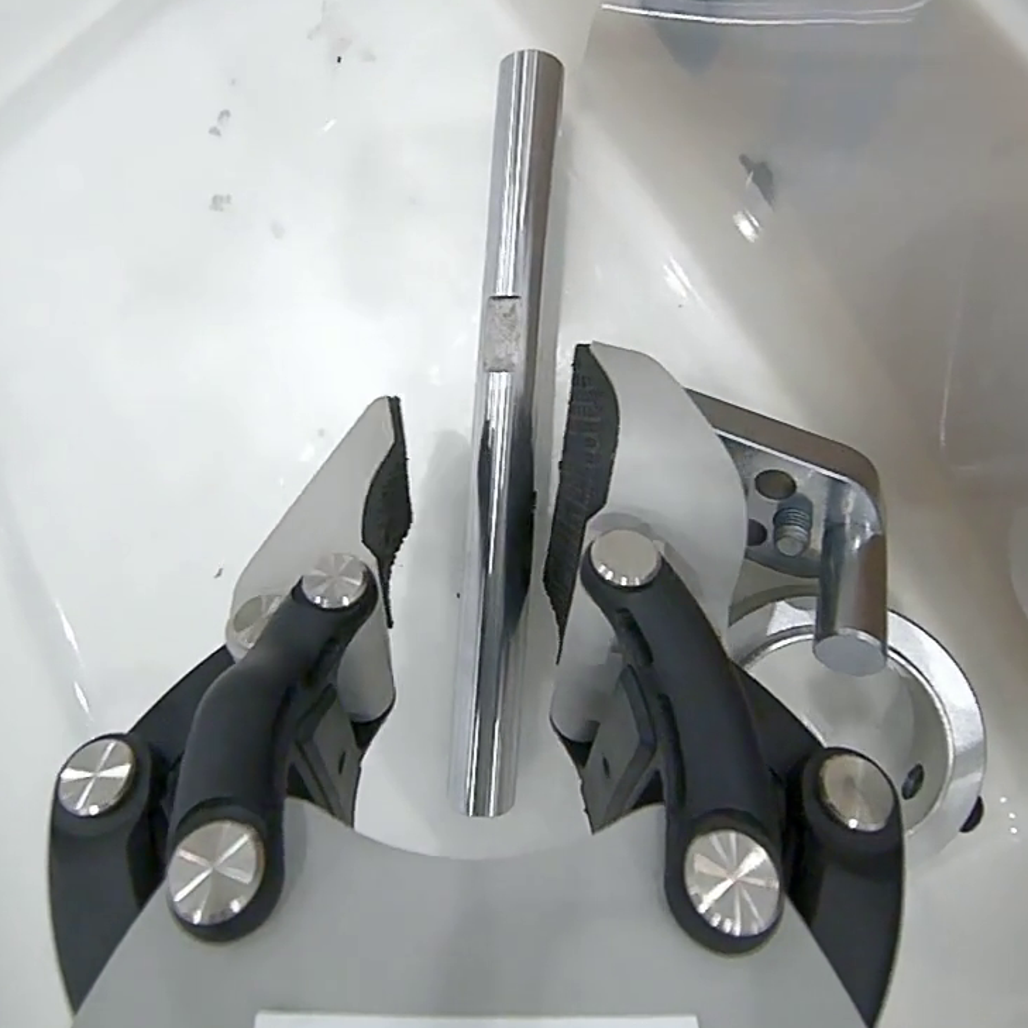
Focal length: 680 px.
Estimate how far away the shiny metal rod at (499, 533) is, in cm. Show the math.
Real size: about 15.2 cm
Opposite edges: (480, 816), (532, 49)
Size in pixels = sqrt((532 - 480)^2 + (816 - 49)^2) = 769 px
Depth = focal length * real size / size in pixels = 680 * 15.2 / 769 = 13.4 cm
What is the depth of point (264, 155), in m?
0.16
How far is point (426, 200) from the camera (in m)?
0.15
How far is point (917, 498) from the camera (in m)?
0.12
